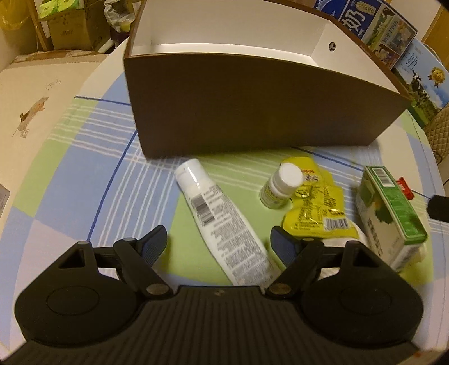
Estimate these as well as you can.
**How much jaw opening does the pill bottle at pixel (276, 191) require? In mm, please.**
approx. 25 mm

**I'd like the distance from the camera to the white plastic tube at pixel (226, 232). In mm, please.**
approx. 172 mm

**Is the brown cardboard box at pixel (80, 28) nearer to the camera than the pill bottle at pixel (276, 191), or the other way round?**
the pill bottle

